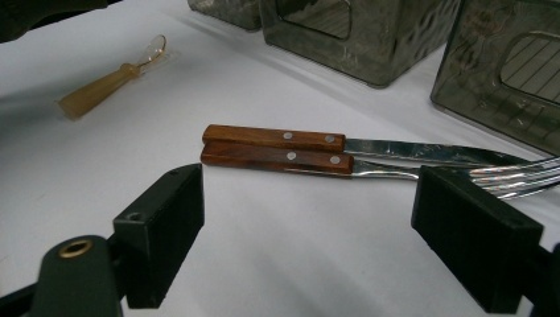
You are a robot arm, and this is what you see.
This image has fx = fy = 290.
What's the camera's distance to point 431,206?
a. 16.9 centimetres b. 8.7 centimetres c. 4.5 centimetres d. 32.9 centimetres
b

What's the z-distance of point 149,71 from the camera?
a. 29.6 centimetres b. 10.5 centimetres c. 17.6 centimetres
a

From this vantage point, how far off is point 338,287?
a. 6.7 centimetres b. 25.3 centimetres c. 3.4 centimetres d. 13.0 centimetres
d

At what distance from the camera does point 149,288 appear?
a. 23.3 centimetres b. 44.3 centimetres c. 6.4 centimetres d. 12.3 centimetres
c

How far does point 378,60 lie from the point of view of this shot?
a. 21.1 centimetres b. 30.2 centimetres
a

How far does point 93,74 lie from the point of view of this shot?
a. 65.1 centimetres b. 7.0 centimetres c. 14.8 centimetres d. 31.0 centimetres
d

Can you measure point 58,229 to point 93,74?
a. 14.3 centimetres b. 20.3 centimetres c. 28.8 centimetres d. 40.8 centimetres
b

